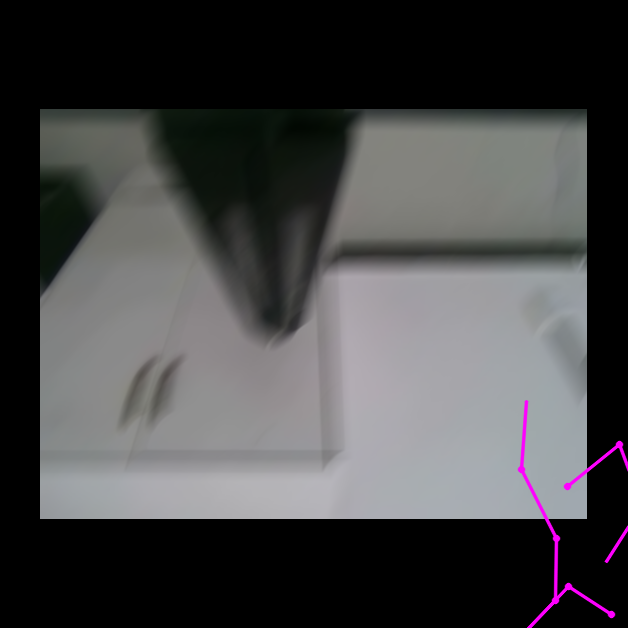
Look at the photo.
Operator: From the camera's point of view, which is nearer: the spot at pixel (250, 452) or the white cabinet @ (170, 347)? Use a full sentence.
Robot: Looking at the spot at pixel (250, 452) and the white cabinet @ (170, 347), what sits nearer the lens is the spot at pixel (250, 452).
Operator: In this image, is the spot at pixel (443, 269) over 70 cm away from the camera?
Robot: Yes.
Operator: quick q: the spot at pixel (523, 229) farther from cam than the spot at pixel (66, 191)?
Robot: Yes.
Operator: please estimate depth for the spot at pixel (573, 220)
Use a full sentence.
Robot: From the lens, the spot at pixel (573, 220) is about 109.4 cm away.
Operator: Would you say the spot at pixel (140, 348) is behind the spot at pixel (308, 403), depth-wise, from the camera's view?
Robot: Yes.
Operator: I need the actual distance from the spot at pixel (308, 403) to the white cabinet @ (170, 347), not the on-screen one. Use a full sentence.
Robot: Measured in 3D, the distance from the spot at pixel (308, 403) to the white cabinet @ (170, 347) is 23.9 cm.
